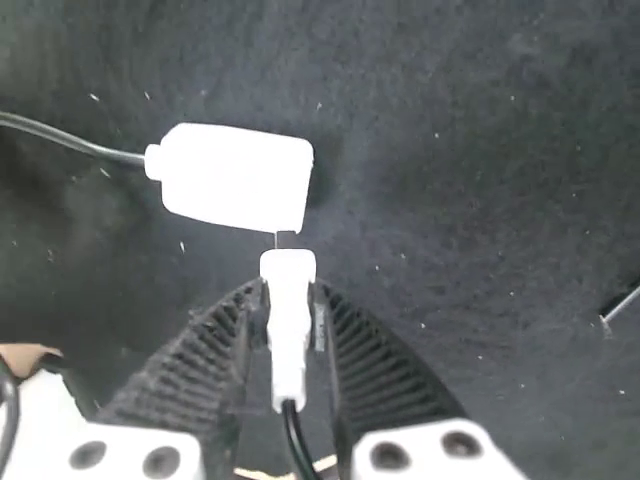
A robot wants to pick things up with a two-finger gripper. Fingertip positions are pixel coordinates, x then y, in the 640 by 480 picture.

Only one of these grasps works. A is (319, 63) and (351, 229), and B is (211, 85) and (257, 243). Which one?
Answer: B

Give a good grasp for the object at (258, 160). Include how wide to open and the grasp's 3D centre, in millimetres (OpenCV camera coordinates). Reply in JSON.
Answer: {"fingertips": [[231, 235], [234, 95]], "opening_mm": 53, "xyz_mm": [-29, -22, 162]}

